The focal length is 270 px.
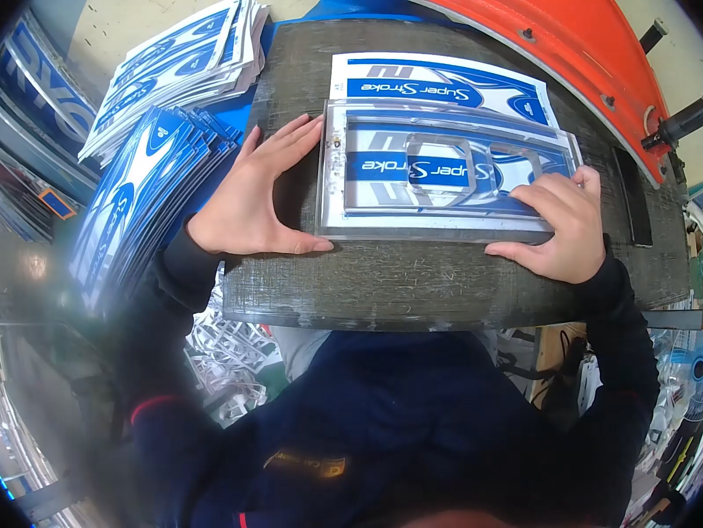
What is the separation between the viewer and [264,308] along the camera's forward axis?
248mm

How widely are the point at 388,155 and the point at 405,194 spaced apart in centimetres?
4.4

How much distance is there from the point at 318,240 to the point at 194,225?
11.6cm

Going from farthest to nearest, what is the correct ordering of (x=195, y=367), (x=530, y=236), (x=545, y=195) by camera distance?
(x=195, y=367)
(x=530, y=236)
(x=545, y=195)

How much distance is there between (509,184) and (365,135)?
0.166m

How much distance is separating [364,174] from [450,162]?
0.094 metres

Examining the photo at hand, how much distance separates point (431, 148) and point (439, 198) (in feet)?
0.201

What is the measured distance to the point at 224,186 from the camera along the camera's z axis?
21.6 cm

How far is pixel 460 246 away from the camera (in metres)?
0.250

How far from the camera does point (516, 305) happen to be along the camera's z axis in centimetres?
24.1

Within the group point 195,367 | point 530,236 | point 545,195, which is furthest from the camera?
point 195,367

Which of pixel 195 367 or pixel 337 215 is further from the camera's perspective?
pixel 195 367

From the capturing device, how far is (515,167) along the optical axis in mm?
252

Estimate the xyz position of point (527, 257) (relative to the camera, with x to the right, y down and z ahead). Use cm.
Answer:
(16.6, -0.6, 21.5)

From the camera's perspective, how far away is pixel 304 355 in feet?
1.801

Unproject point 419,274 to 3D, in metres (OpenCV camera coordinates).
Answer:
(0.063, 0.010, 0.248)

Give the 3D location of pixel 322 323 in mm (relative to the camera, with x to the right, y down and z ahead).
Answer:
(-27, 55, 247)

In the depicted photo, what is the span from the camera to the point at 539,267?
0.697ft

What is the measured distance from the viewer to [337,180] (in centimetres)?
25.0

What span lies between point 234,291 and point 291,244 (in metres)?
0.084

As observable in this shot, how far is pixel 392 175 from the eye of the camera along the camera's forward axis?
25.1 centimetres
